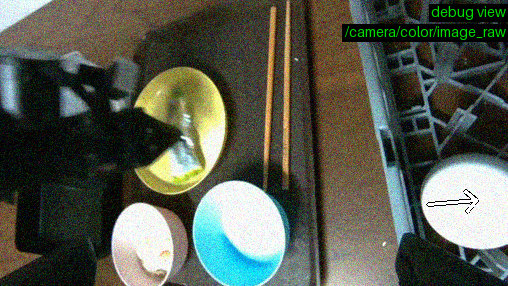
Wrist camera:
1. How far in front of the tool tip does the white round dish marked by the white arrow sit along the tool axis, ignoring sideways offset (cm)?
9.1 cm
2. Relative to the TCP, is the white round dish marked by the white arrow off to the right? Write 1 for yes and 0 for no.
1
